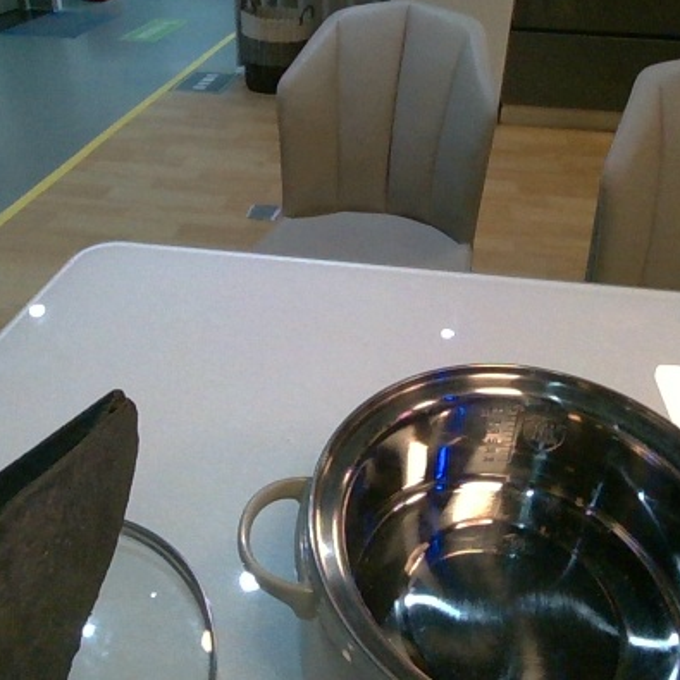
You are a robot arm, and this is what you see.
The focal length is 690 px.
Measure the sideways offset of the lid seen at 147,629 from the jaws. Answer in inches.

left: 5.5

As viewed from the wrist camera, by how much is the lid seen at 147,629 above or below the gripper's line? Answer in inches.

down: 13.4

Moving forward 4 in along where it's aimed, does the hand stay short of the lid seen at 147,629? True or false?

true

